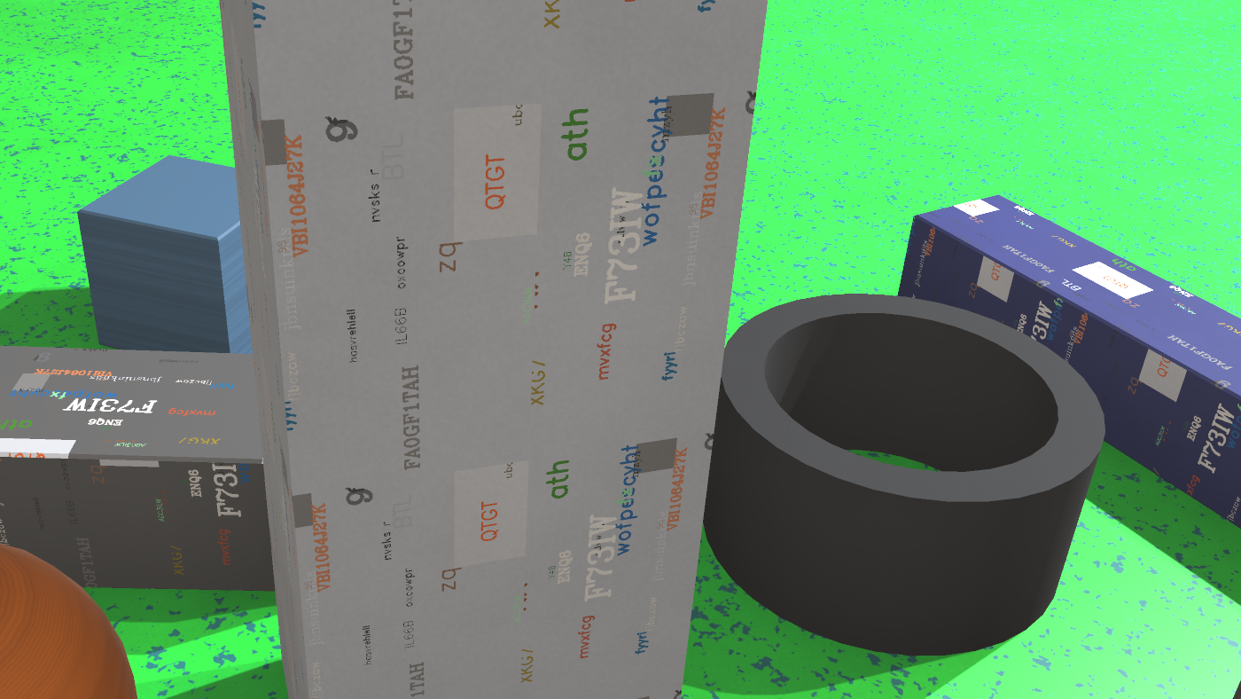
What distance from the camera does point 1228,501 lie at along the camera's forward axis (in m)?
0.37

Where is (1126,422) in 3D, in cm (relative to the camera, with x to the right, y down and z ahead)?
(15.6, 2.3, 39.8)

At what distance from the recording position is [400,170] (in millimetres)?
175

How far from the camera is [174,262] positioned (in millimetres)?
391

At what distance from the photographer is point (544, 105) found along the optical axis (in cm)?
17.8

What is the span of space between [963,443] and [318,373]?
9.50 inches

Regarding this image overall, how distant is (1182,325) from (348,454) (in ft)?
0.97

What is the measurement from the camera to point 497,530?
8.41 inches

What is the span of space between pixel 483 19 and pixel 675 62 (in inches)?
1.12

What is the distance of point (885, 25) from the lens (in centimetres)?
78.3

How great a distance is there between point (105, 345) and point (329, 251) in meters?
0.27

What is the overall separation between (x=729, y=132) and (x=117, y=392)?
20.0cm

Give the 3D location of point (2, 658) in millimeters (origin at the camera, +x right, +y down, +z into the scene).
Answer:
(-103, 51, 214)

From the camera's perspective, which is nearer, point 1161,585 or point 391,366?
point 391,366

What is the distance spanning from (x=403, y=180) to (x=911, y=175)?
0.44 metres

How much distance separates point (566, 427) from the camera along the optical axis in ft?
0.68

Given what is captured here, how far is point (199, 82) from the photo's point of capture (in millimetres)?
625

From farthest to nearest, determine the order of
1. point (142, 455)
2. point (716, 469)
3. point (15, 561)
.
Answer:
point (716, 469), point (142, 455), point (15, 561)

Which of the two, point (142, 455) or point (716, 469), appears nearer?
point (142, 455)

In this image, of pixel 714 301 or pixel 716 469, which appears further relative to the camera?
pixel 716 469

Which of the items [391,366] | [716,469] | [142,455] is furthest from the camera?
[716,469]

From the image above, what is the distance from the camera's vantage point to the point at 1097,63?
746 mm

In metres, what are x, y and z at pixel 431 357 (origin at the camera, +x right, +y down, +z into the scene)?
(-0.028, 0.001, 0.192)
